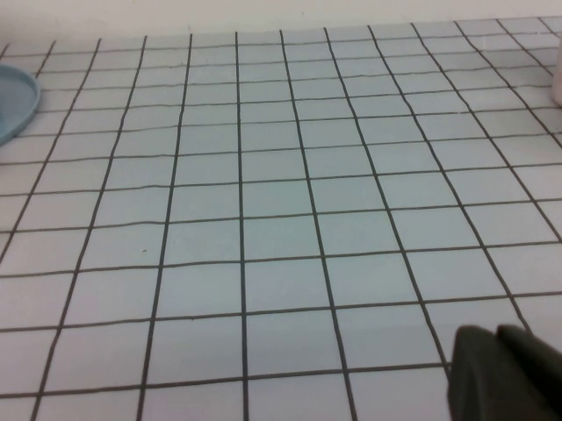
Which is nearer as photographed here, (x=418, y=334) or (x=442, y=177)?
(x=418, y=334)

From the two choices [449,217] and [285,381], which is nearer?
[285,381]

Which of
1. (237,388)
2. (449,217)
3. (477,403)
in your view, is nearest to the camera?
(477,403)

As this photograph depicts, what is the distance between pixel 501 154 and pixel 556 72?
0.109 metres

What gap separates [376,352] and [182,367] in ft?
0.297

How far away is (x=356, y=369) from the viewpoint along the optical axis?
0.244 m

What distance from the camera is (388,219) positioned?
1.054ft

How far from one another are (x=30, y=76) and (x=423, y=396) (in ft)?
1.240

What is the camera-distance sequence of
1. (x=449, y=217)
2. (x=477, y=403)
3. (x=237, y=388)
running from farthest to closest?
(x=449, y=217) > (x=237, y=388) > (x=477, y=403)

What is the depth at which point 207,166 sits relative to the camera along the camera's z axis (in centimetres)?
36.1

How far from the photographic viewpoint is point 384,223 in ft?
1.045

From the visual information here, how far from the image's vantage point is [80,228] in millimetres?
313

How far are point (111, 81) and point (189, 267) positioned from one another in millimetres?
230

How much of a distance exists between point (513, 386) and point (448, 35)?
494 millimetres

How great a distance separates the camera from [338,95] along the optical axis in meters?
0.434

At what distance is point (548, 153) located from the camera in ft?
1.224

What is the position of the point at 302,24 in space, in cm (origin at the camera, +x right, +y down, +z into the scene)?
(2.9, -19.2, 53.1)

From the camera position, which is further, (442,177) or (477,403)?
(442,177)

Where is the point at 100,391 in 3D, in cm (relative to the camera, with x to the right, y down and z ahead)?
(-7.6, 7.7, 23.6)

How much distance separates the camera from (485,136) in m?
0.389

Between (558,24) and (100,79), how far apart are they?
45.3 cm

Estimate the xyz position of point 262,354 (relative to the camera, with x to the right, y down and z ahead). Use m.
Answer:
(-0.005, 0.065, 0.250)

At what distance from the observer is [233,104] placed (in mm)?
422
